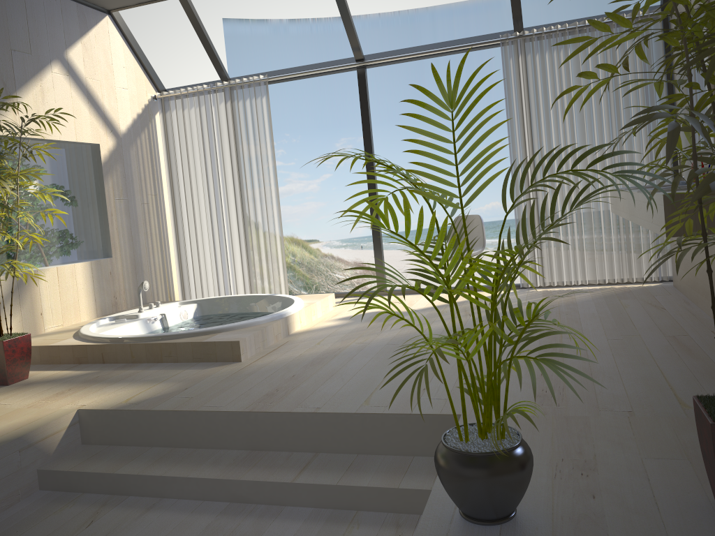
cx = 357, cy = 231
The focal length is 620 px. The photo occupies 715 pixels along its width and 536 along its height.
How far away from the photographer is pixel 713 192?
7.98 ft

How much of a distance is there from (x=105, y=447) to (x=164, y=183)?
358 centimetres

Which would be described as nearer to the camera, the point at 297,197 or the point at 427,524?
the point at 427,524

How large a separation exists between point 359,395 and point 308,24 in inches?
550

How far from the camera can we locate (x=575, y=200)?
1.58 meters

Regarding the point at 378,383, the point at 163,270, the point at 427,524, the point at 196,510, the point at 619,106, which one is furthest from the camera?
the point at 163,270

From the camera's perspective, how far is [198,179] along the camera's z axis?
19.5 feet

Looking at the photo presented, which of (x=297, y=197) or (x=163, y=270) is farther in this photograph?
(x=297, y=197)

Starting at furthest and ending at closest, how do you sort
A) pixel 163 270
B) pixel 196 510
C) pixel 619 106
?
pixel 163 270 → pixel 619 106 → pixel 196 510

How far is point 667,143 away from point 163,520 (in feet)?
7.05

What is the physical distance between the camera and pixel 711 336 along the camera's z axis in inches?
125

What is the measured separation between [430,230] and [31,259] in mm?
3964

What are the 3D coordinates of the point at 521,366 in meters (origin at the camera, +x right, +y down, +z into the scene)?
(0.79, 0.65, 2.98)

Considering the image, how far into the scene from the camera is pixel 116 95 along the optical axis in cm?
549

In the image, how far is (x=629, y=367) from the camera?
2.79 metres

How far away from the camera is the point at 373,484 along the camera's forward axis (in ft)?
7.39

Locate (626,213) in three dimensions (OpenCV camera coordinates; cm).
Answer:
(165, -10, 378)

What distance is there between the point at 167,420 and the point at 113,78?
3693 millimetres

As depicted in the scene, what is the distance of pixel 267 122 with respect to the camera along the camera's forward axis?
18.7 ft

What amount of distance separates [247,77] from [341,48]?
10.2m

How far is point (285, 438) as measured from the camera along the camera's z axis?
8.63 ft

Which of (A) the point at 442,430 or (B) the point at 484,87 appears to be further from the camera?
(B) the point at 484,87

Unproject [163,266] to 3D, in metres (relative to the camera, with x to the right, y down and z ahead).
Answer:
(-1.87, 0.35, 5.94)
